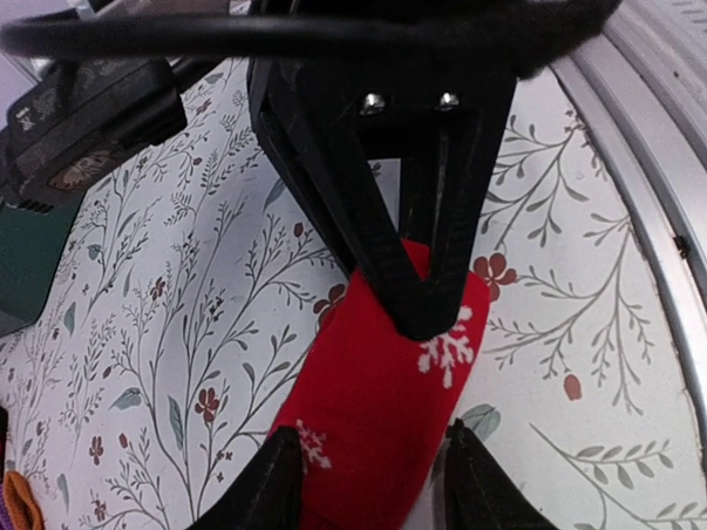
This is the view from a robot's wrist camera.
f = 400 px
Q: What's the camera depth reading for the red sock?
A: around 9.8 cm
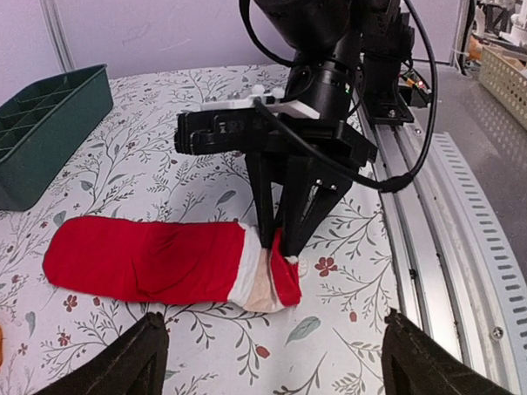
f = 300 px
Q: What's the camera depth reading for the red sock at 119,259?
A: around 23.4 cm
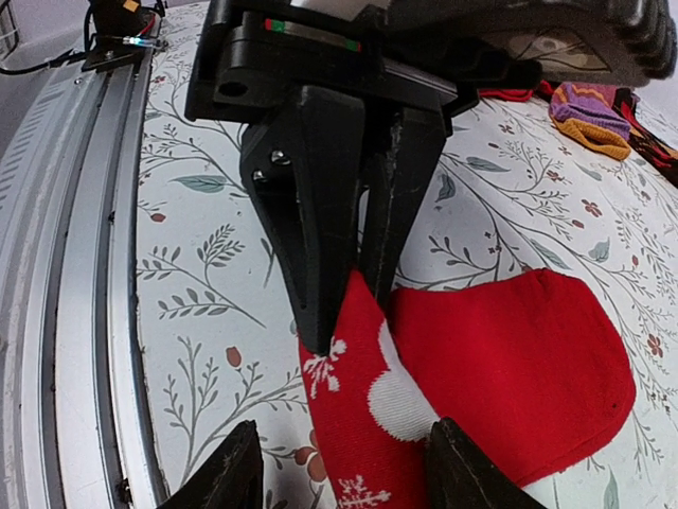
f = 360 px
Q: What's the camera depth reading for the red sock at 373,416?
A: around 8.9 cm
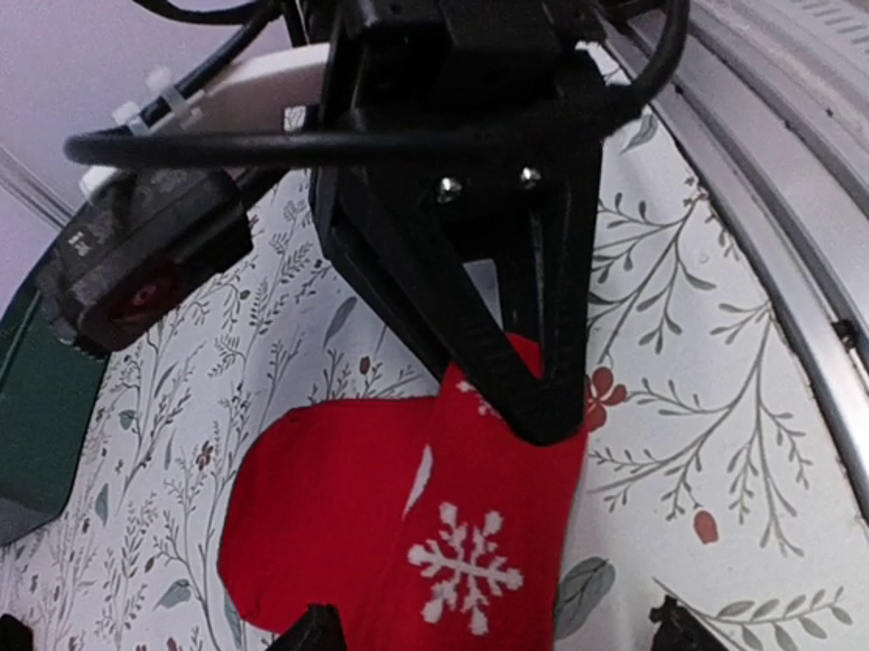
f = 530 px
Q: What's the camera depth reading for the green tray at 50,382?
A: around 29.5 cm
